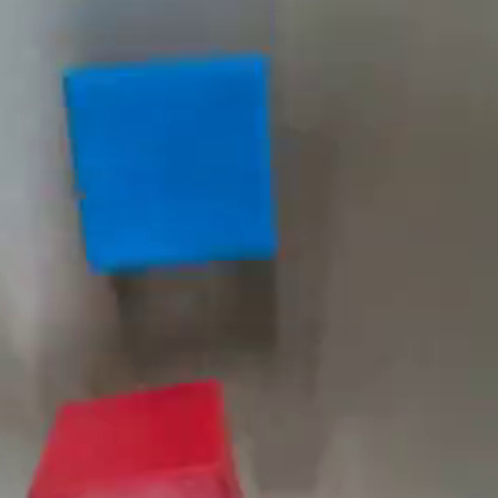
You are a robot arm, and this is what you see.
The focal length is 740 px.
1. Tell me if the small bright blue magnetic cube at x=173, y=154 is wider than 1.6cm.
A. Yes
B. No
A
2. At what distance from the camera does the red block at x=135, y=493 appear?
A. 11.6cm
B. 22.9cm
A
3. Checking: how far is the small bright blue magnetic cube at x=173, y=154 from my camera right now?
A. 25.7cm
B. 12.7cm
C. 6.2cm
D. 3.1cm
B
